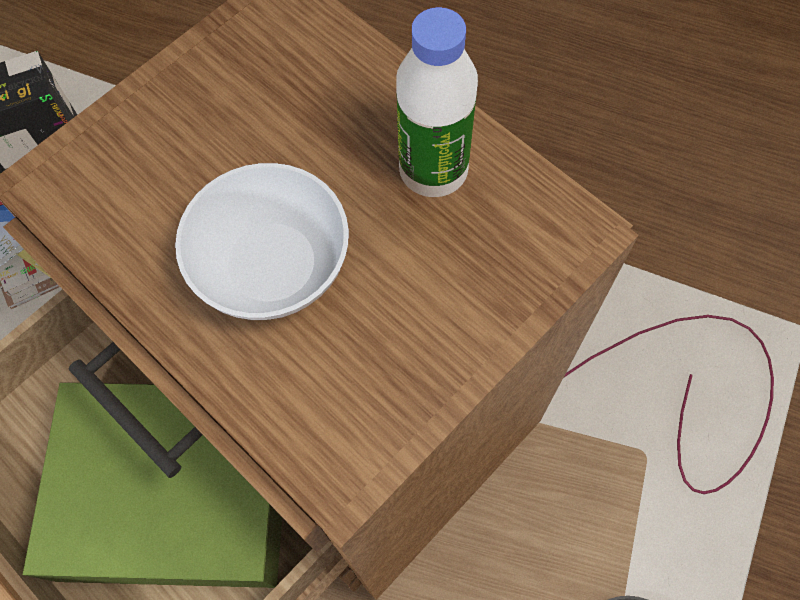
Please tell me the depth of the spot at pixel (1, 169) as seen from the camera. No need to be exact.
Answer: Maybe 1.00m.
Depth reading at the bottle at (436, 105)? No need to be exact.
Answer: Close to 0.49m.
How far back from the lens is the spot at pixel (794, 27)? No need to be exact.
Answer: Maybe 2.13m.
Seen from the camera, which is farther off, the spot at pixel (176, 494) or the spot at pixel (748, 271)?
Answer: Probably the spot at pixel (748, 271).
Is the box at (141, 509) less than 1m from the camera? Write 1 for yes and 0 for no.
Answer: 1
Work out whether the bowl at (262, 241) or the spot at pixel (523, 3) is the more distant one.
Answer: The farther one is the spot at pixel (523, 3).
